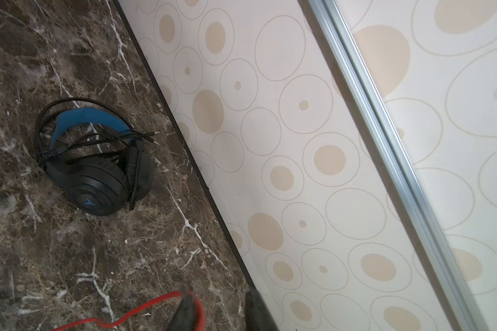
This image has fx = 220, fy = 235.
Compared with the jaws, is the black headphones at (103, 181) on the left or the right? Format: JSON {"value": "left"}
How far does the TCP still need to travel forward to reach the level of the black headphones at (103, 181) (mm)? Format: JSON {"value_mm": 245}
